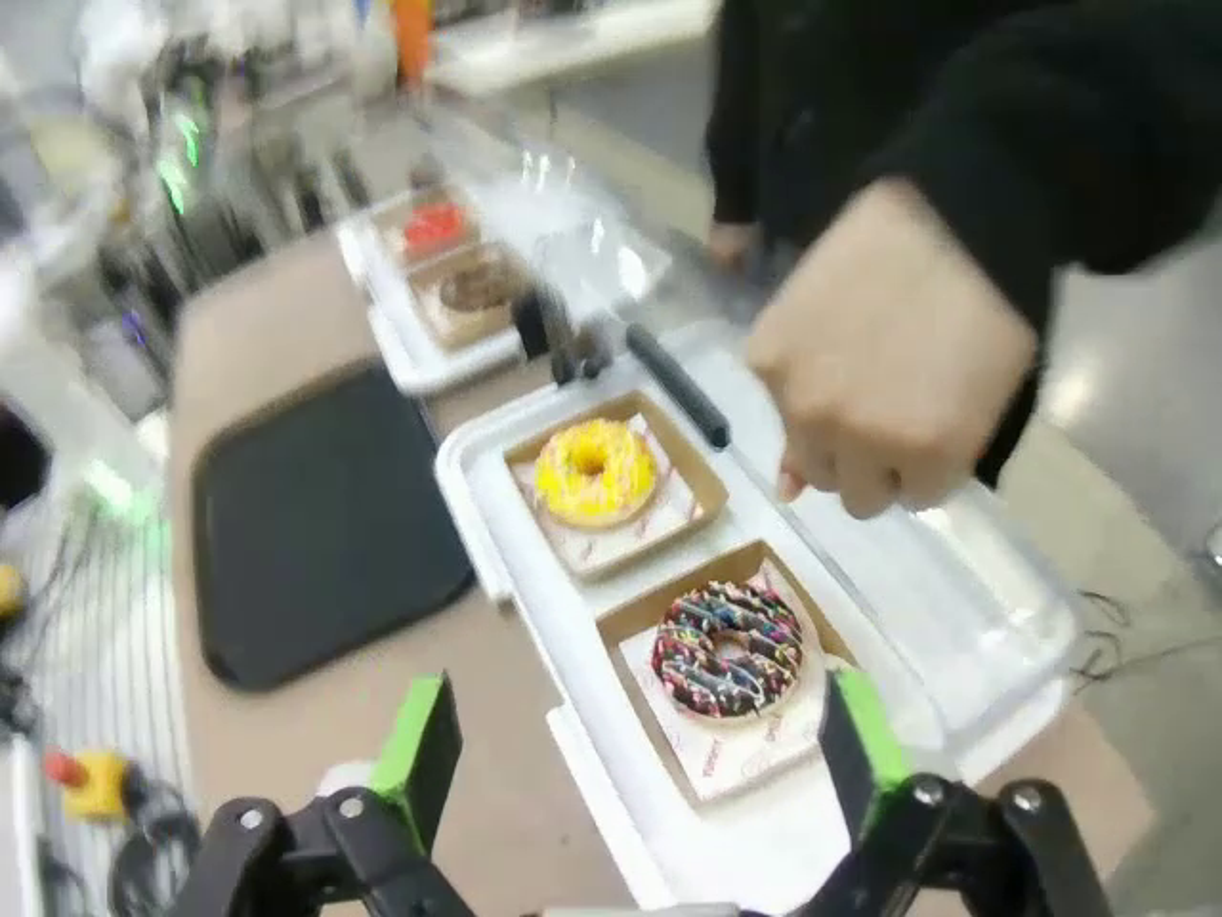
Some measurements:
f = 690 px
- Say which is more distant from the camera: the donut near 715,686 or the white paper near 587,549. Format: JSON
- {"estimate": "white paper"}
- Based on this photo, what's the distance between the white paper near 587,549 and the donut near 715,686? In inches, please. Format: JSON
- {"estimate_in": 6.2}
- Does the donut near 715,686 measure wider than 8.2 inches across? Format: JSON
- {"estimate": false}
